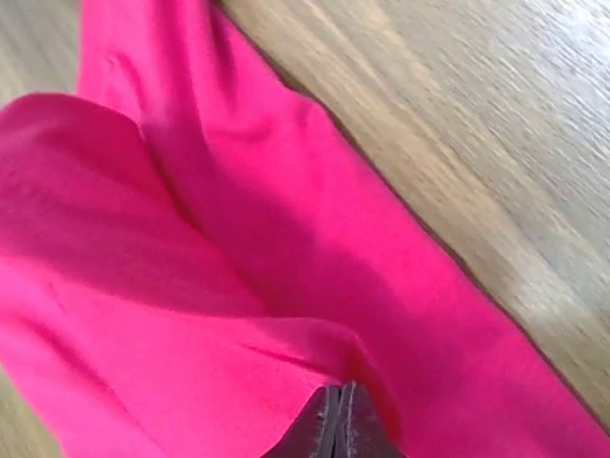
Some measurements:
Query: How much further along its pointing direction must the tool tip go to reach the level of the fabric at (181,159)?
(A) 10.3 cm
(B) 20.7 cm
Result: (A)
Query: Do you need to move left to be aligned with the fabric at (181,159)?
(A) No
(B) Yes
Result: (B)
